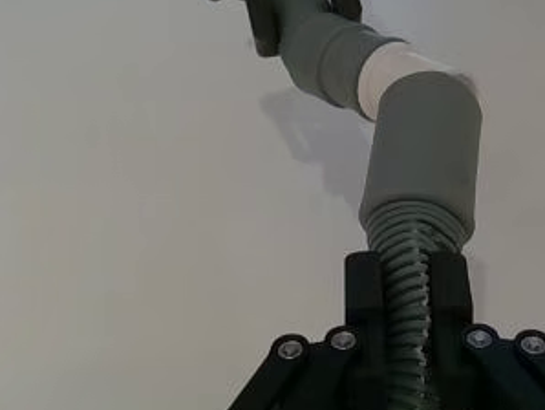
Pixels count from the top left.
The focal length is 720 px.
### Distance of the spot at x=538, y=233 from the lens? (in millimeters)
400 mm

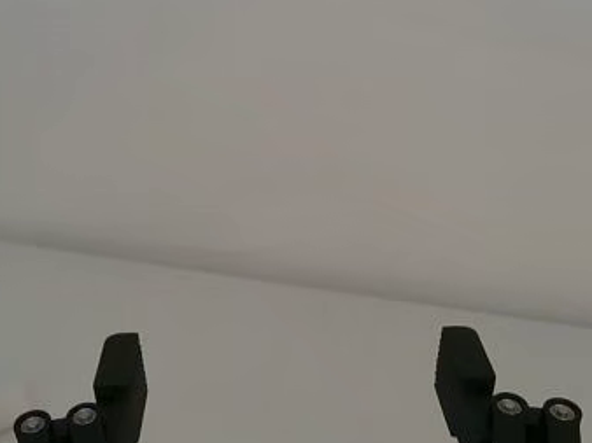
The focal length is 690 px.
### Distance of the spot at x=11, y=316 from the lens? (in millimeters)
409 mm

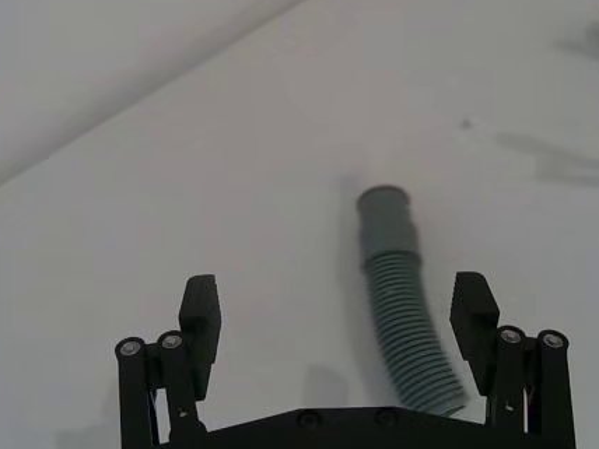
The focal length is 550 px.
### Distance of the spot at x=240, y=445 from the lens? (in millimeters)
102 mm

